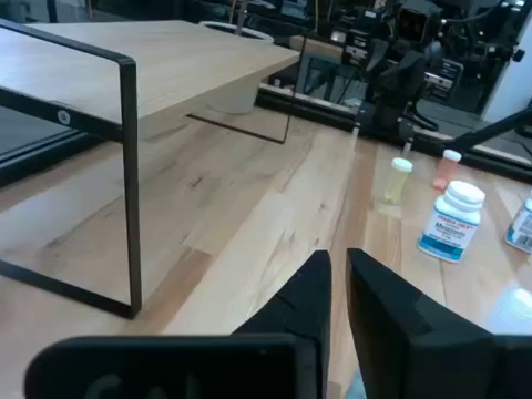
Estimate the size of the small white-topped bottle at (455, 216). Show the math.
Physical size ≈ 8.8 cm
Edge pixels: (439, 257), (469, 184)
Apparent size = √((469 - 439)² + (257 - 184)²) = 79 px
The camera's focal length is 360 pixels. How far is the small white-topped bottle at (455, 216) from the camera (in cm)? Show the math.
Depth = focal length × physical size / apparent size = 360 × 8.8 / 79 = 40.1 cm
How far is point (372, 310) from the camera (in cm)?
7.7
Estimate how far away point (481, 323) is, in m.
0.336
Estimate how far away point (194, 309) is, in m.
0.278
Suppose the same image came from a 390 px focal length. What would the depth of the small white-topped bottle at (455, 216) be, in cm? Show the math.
Depth = focal length × physical size / apparent size = 390 × 8.8 / 79 = 43.4 cm
